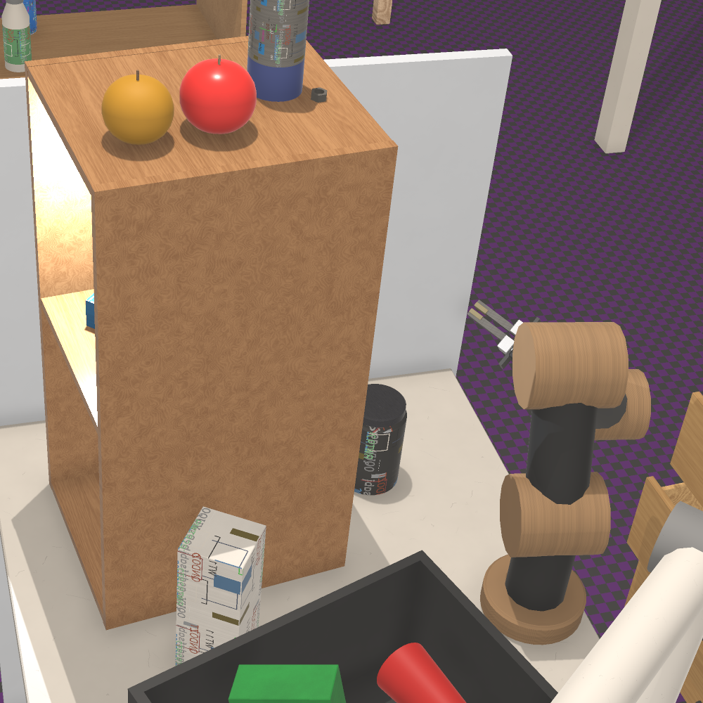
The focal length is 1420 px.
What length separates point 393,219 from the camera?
77.07 inches

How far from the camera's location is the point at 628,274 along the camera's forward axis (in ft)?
11.63

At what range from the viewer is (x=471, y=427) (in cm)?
206.8

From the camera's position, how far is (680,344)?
3335mm

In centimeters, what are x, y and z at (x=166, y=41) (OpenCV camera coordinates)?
(-34.7, -58.3, 266.3)

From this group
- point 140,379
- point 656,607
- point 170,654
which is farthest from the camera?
point 170,654

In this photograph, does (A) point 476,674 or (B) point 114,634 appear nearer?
(A) point 476,674

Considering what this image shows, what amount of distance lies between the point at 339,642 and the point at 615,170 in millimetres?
2579

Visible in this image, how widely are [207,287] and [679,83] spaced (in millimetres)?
3252

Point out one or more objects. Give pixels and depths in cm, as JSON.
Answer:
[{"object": "box", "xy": [218, 582], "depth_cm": 156.9}, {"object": "nut", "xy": [318, 95], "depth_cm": 149.5}]

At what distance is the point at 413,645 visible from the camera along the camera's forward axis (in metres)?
1.58

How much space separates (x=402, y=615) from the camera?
166.7cm

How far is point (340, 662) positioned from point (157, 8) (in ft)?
5.15

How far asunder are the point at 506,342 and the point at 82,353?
0.69 m

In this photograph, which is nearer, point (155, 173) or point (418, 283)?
point (155, 173)

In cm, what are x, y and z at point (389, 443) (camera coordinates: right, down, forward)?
(5.1, 12.2, 187.7)

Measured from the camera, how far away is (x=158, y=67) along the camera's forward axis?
5.014 ft

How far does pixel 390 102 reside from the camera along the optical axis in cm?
183.7
